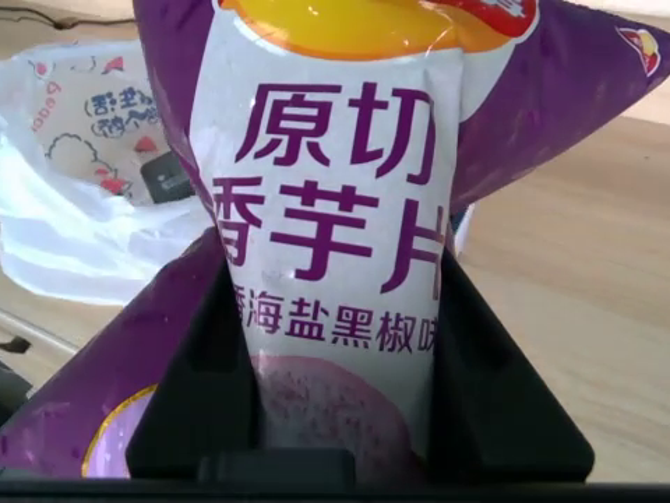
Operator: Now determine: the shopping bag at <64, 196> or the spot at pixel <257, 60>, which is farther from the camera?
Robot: the shopping bag at <64, 196>
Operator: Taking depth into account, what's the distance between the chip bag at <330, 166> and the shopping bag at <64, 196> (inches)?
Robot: ~12.3 in
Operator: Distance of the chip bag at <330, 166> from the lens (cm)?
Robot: ~7.0 cm
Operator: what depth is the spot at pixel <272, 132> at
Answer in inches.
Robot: ~2.8 in
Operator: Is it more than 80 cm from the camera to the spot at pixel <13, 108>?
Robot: no
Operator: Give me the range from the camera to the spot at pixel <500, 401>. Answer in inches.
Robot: ~2.8 in
